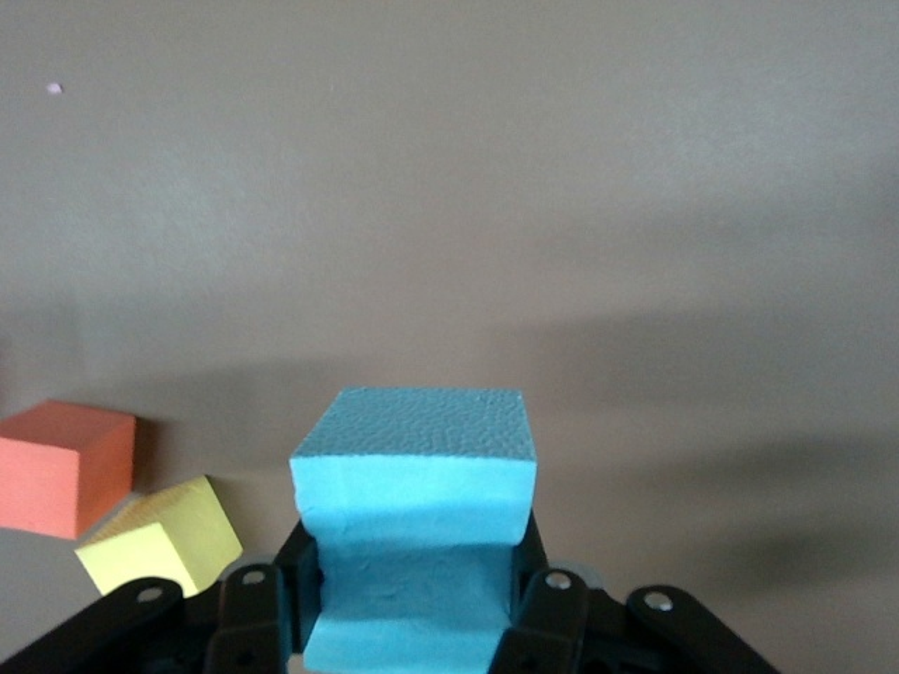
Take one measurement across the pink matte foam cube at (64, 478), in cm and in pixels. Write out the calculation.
Physical size ~ 8.8 cm
Edge pixels: (61, 536), (69, 403)
Apparent size = sqrt((69 - 61)**2 + (536 - 403)**2) = 133 px
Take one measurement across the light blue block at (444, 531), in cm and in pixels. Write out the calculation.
Physical size ~ 5.3 cm
Edge pixels: (309, 531), (523, 531)
Apparent size = 523 - 309 = 214 px
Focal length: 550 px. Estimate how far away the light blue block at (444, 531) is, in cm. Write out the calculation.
Distance = focal length * physical size / apparent size = 550 * 5.3 / 214 = 13.6 cm
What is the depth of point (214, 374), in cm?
36.7
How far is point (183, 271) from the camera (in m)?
0.351
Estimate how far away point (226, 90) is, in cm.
32.7
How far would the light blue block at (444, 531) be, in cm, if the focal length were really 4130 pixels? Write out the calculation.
Distance = focal length * physical size / apparent size = 4130 * 5.3 / 214 = 102.3 cm
